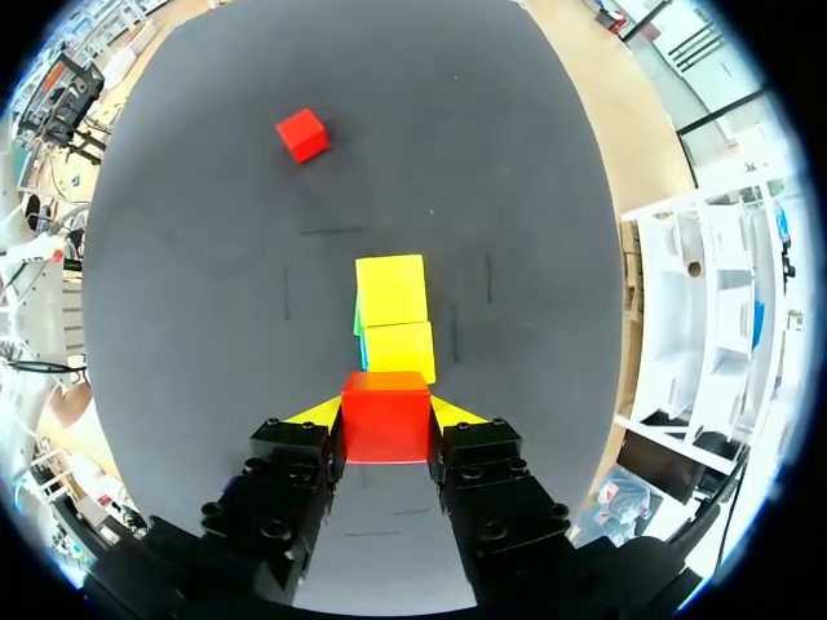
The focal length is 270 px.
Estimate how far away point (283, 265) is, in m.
0.202
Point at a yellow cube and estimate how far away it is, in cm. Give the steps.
Position in the image: (389, 280)
Endpoints: (388, 256), (394, 324)
Size in pixels = sqrt((394 - 388)^2 + (324 - 256)^2) = 68 px
Real size: about 3.0 cm
Distance = focal length * real size / size in pixels = 270 * 3.0 / 68 = 11.9 cm
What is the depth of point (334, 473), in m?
0.078
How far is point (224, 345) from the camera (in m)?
0.198
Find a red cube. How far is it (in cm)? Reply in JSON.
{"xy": [303, 132], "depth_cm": 17.4}
